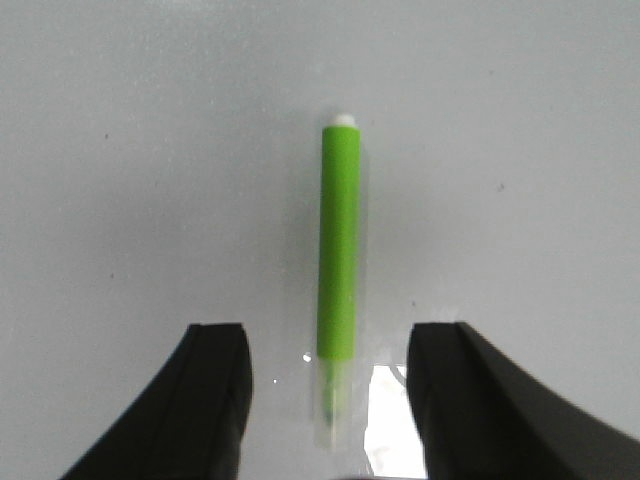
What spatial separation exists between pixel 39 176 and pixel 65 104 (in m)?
0.034

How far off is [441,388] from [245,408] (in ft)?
0.139

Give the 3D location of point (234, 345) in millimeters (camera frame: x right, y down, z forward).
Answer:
(-17, 24, 101)

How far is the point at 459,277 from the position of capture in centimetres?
21.8

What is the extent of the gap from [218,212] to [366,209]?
67 mm

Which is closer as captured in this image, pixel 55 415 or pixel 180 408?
pixel 180 408

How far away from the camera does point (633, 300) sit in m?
0.216

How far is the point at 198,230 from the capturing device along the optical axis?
22.1 centimetres

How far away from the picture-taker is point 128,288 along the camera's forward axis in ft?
0.726

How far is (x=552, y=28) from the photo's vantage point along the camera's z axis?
22.0 cm

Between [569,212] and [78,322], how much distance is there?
222 millimetres

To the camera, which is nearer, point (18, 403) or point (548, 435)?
point (548, 435)

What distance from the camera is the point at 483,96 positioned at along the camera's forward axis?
220 mm

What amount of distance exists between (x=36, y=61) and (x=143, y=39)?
0.050m

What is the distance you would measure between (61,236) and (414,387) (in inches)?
7.15

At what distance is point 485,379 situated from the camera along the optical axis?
8.9 cm

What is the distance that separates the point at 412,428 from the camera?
21.5 centimetres

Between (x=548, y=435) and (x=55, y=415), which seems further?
(x=55, y=415)

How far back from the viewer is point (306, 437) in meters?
0.218

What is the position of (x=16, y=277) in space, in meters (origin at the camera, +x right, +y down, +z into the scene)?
(-0.134, 0.022, 0.222)

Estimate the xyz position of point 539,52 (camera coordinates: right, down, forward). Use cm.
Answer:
(9.8, -7.8, 22.0)
